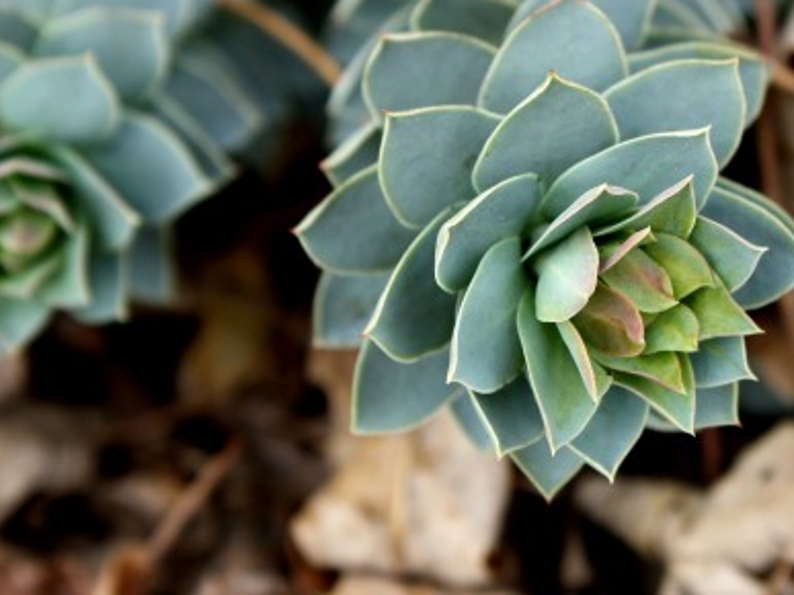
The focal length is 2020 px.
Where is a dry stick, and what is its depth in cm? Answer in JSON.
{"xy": [770, 144], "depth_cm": 30.6}
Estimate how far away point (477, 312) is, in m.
0.245
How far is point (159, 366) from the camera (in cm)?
35.0
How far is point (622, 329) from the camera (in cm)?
24.5
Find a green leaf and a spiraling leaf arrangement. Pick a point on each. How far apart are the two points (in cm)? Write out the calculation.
Green leaf: pixel (641, 169), depth ~ 24.8 cm
Spiraling leaf arrangement: pixel (548, 228), depth ~ 24.6 cm
Offset across the image ~ 1.4 cm
Depth offset = 24.8 - 24.6 = 0.2 cm
Total distance = sqrt(offset across the image**2 + depth offset**2) = sqrt(1.4**2 + 0.2**2) = 1.4 cm
